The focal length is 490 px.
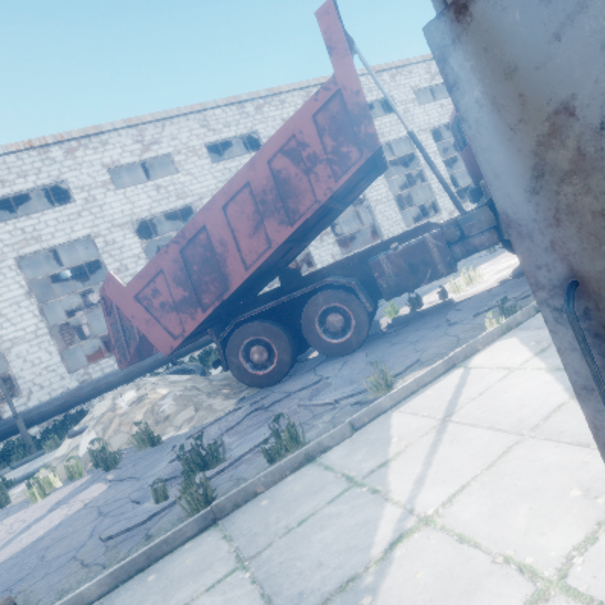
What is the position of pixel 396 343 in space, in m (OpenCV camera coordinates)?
(1.67, 0.68, 8.28)

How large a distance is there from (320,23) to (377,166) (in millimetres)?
3010

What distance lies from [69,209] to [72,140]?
10.1 feet

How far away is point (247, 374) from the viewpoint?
373 inches

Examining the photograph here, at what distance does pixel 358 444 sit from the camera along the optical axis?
4.81 metres

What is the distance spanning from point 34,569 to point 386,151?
45.9 metres

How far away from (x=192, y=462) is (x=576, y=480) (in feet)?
14.7

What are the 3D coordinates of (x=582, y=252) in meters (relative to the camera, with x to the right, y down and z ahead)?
(0.79, -0.14, 1.28)

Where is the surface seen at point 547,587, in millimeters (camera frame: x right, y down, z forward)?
(1112, 1272, 2152)

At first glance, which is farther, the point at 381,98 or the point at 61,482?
the point at 381,98

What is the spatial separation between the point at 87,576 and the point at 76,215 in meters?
19.7

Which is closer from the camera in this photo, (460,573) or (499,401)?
(460,573)

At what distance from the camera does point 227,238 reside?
8.96m

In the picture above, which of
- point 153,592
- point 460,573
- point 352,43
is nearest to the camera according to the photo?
point 460,573

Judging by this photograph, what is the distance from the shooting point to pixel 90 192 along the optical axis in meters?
22.2

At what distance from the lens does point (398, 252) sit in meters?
8.28

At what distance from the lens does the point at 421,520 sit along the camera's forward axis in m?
3.11

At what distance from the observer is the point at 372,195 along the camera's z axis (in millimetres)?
26927

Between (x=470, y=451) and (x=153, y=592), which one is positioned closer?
(x=470, y=451)

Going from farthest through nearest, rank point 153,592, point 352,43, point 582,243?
point 352,43
point 153,592
point 582,243

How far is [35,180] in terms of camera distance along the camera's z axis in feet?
70.8

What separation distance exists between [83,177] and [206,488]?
2042cm

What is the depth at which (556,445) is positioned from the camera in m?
3.13
